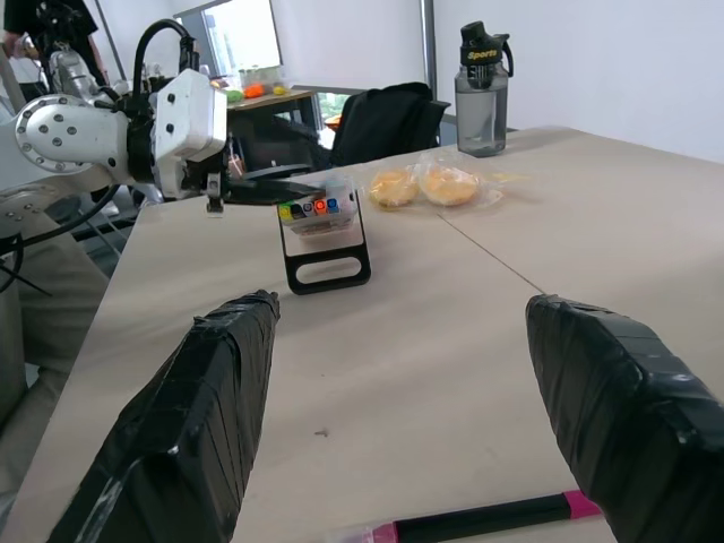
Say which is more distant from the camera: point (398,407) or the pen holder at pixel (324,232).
The pen holder at pixel (324,232).
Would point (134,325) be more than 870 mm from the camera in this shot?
No.
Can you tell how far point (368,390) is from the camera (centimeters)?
27.8 cm.
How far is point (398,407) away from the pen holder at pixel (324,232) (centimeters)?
18.6 cm.
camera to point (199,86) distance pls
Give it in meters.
0.254 m.
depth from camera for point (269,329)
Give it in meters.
0.099 m.
